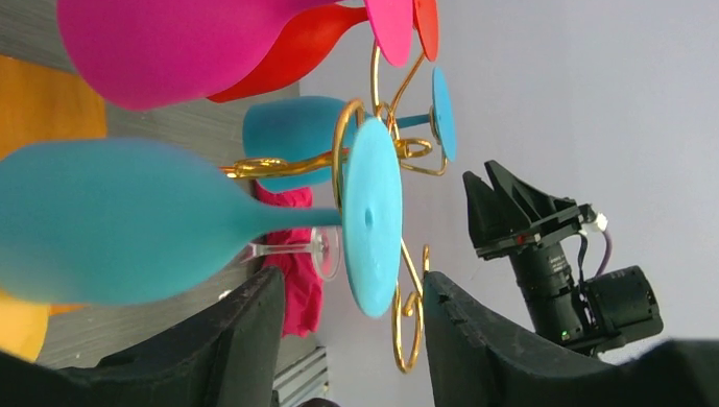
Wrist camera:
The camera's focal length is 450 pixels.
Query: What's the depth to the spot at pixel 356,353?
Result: Approx. 90.5 centimetres.
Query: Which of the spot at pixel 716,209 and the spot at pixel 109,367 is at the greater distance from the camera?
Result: The spot at pixel 716,209.
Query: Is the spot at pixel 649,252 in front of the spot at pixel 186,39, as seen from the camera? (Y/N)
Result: N.
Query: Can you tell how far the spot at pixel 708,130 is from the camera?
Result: Approx. 72.3 centimetres.
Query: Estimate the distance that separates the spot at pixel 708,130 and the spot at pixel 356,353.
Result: Approx. 73.0 centimetres.
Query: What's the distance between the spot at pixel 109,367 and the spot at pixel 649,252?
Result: Approx. 85.7 centimetres.
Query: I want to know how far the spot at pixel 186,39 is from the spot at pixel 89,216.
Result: Approx. 9.5 centimetres.
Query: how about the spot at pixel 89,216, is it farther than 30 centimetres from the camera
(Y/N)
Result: N.
